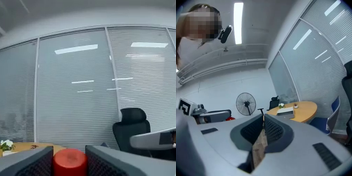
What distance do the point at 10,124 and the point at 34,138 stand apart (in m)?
0.485

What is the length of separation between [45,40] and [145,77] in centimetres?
162.0

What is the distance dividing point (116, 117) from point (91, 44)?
3.576 ft

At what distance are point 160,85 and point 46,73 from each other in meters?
1.606

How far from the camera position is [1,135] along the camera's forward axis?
1229 millimetres

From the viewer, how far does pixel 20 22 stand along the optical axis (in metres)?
1.725

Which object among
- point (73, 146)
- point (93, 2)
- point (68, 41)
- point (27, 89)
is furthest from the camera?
point (93, 2)

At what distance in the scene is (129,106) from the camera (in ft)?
4.307

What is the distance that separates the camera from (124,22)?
1.631m

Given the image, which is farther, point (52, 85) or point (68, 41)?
point (68, 41)

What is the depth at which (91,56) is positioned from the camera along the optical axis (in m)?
1.496

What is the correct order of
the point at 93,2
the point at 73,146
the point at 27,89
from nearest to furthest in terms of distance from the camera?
the point at 73,146, the point at 27,89, the point at 93,2

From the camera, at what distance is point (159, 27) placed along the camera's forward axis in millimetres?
1615

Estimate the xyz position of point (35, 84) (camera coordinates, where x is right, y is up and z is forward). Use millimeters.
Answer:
(-744, 64, 1395)

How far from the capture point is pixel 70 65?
1472 millimetres

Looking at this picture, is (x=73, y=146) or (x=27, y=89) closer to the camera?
(x=73, y=146)

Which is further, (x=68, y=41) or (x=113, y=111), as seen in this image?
(x=68, y=41)

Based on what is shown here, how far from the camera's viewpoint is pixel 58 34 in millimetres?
1599

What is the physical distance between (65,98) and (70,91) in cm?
10.6

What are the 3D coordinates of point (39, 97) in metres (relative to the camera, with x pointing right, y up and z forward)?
(-0.679, -0.128, 1.368)

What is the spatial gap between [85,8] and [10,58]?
164.0cm

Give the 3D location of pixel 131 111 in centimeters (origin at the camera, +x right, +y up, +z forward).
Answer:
(47.8, -25.1, 112.5)

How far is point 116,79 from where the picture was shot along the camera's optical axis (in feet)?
4.594
